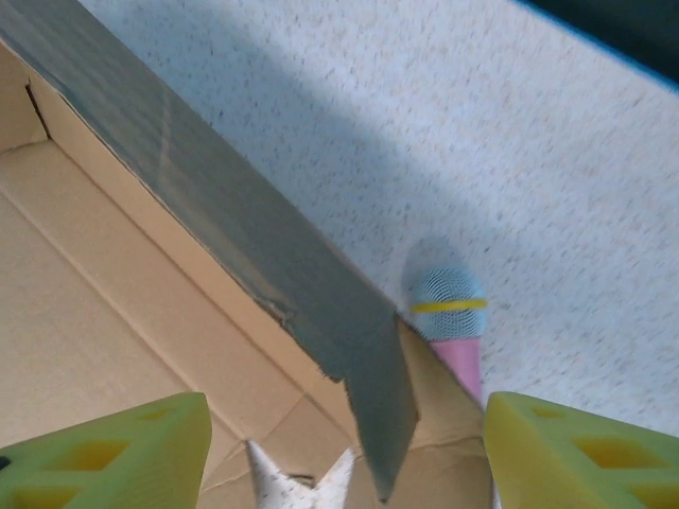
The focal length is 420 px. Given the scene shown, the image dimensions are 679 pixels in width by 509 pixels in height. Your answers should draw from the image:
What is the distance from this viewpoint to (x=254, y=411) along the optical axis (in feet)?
0.922

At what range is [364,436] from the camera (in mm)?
136

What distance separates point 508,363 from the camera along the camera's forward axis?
1.016 feet

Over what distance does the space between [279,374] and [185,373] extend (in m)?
0.064

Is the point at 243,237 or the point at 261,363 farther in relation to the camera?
the point at 261,363

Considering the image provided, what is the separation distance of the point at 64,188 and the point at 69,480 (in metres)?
0.312

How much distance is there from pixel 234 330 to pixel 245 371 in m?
0.030

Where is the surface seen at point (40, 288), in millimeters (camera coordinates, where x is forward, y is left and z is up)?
(287, 210, -21)

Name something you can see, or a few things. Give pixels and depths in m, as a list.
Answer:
- pink toy microphone (451,318): 0.271 m

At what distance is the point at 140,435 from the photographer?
71 millimetres

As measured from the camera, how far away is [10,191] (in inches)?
11.92

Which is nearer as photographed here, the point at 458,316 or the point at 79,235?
the point at 458,316

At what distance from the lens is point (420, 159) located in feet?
1.140

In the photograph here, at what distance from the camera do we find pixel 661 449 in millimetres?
65

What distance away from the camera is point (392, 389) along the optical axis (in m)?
0.149

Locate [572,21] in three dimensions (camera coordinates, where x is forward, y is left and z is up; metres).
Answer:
(0.412, -0.232, 0.238)

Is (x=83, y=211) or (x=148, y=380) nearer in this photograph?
(x=148, y=380)

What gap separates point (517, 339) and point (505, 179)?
0.134m
